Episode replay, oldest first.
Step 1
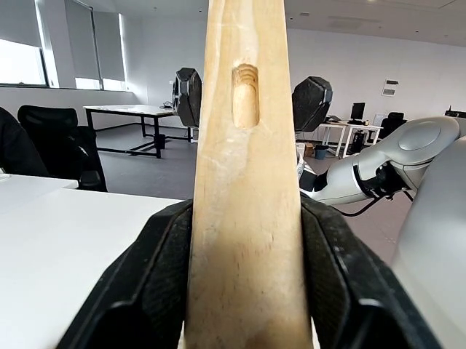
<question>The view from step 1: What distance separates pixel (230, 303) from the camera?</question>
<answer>About 2.7 inches.</answer>
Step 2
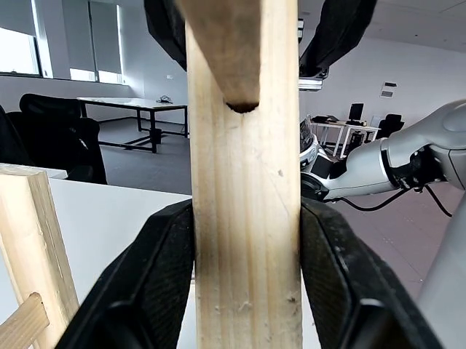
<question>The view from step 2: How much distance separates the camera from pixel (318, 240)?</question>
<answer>About 2.7 inches.</answer>
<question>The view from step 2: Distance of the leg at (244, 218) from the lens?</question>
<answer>About 3.2 inches.</answer>
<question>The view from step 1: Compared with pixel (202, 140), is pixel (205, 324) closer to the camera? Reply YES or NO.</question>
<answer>YES.</answer>
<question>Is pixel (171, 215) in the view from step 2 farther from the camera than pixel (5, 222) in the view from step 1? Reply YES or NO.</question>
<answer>NO.</answer>
